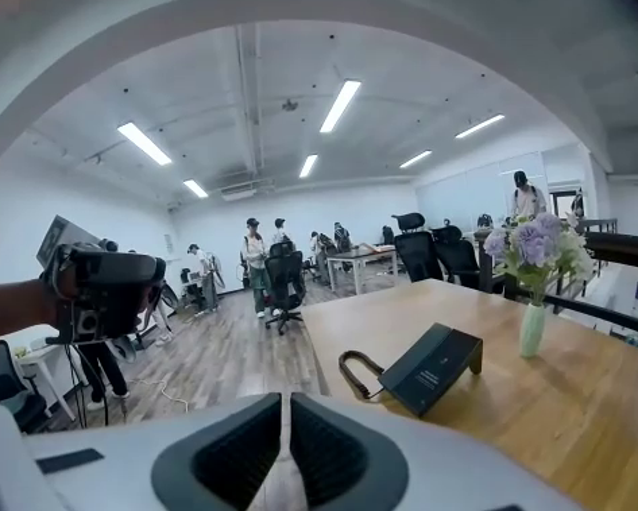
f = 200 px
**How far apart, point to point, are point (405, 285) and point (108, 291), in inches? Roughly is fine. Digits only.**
48

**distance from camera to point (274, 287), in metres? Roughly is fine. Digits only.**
2.39

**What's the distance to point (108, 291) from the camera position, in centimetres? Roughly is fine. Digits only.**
14

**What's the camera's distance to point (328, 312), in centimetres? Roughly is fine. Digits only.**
91

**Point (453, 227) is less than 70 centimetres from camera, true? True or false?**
False.

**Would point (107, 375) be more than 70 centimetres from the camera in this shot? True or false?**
True.

